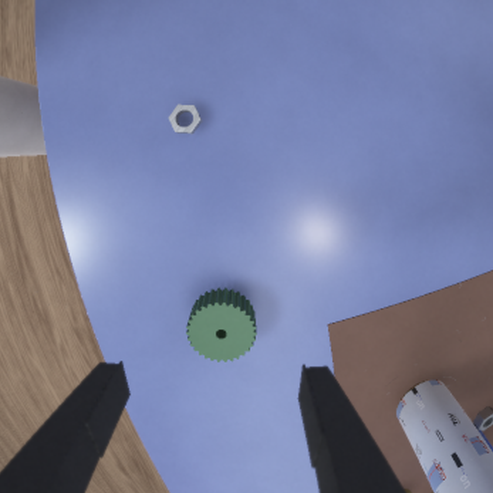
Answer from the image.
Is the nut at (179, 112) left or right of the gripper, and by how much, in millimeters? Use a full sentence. The left/right displacement of the nut at (179, 112) relative to the tool tip is 27 millimeters to the left.
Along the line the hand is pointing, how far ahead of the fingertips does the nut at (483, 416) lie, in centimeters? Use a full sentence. Along the gripper's pointing direction, the nut at (483, 416) lies ahead of the fingertips by 10 centimeters.
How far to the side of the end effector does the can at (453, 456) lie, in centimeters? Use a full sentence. Laterally, the can at (453, 456) lies away from the gripper tips by 16 centimeters to the right.
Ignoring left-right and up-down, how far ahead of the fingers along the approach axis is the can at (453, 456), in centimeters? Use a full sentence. The gripper's remaining advance to be level with the can at (453, 456) is 3 centimeters.
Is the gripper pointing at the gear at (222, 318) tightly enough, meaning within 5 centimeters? yes
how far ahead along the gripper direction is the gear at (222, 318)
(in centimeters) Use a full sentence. The axial distance from the jaws to the gear at (222, 318) is 9 centimeters.
